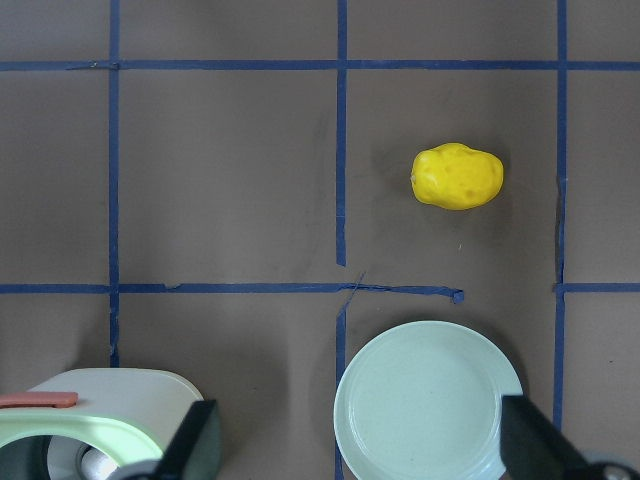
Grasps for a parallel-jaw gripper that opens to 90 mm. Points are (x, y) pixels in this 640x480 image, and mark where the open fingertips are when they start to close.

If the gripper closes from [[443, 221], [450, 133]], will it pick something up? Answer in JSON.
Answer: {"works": true}

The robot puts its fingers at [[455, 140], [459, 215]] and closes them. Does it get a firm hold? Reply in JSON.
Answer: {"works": true}

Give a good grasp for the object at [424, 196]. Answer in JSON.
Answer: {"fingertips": [[453, 219], [455, 136]]}

